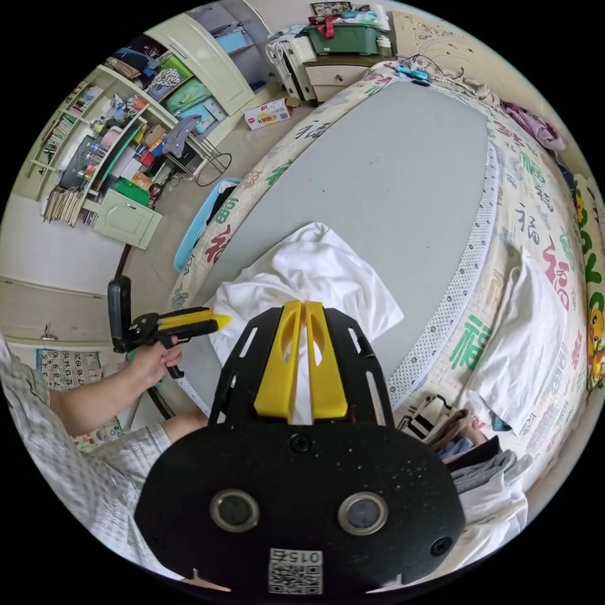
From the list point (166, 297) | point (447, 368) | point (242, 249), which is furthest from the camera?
point (166, 297)

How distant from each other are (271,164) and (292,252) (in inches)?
12.65

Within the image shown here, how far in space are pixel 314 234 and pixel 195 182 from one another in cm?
160.0

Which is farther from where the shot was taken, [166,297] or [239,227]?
[166,297]

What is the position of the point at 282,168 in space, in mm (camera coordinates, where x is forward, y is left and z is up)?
(371, 48, 346)

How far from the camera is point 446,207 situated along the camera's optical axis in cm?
24.3

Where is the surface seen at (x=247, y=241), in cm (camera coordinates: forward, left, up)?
(34.4, 11.0, 13.1)

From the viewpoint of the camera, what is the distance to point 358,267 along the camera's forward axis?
268 mm

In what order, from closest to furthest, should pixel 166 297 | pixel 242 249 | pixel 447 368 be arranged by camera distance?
pixel 447 368, pixel 242 249, pixel 166 297

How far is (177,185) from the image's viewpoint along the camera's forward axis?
1.267m

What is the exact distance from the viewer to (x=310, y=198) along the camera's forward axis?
1.031ft

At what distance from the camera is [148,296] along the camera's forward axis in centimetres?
121.3

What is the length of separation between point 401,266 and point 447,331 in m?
0.134

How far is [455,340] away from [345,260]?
0.775 ft

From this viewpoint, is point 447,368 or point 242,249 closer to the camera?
point 447,368

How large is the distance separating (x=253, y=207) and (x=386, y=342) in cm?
38.9

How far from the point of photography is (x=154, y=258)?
1.230 meters

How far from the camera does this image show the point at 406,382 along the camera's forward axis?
9.54 inches

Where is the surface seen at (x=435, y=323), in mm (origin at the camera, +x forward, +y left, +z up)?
(238, -216, -30)

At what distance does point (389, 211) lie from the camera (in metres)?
0.273

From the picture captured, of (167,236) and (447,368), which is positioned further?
(167,236)

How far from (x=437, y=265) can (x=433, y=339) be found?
124mm

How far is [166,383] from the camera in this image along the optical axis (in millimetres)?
1025
